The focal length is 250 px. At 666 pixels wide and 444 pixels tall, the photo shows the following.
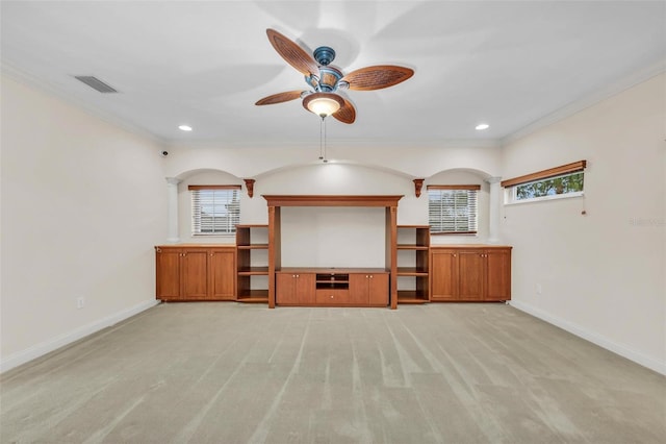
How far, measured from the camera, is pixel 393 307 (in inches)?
165

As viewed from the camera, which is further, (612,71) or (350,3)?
(612,71)

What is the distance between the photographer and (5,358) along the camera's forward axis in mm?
2383

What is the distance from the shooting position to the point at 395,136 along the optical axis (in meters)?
4.36

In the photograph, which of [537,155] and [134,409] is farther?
[537,155]

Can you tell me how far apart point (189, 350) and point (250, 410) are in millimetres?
1313

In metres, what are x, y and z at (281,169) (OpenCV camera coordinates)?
(-0.99, -1.01, 4.84)

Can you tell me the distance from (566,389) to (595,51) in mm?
2922

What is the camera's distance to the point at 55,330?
281cm

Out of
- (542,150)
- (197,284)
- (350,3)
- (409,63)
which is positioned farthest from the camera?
(197,284)

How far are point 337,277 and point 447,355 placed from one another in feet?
7.03

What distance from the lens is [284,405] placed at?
6.43 feet

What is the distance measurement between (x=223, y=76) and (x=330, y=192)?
8.76 ft

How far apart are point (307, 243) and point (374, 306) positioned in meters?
1.72

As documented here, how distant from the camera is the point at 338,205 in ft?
14.4

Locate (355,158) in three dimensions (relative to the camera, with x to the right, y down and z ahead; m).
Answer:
(0.41, -1.15, 4.62)

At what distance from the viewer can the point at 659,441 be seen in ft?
5.41

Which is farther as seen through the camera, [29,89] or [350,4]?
[29,89]

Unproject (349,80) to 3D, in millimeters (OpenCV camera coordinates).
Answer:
(135, -1184, 2119)

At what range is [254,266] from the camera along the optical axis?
4977 mm

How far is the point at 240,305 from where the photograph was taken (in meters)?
4.33

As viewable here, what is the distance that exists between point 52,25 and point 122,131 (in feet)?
6.94

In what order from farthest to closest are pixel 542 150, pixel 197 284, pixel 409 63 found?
pixel 197 284 > pixel 542 150 > pixel 409 63
